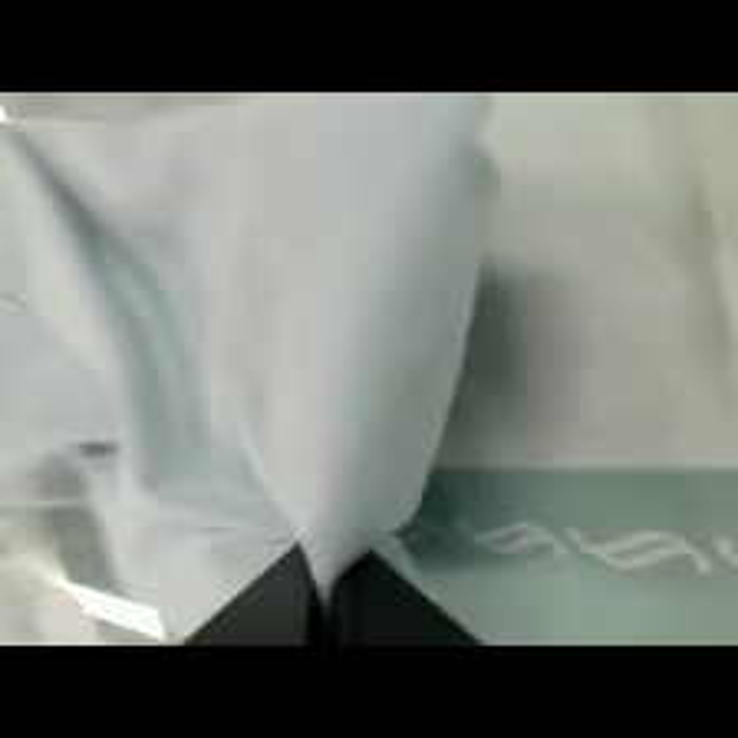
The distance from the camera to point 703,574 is 16.8 centimeters.
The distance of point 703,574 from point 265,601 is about 9.7 centimeters.
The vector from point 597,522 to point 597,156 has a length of 8.2 centimeters.
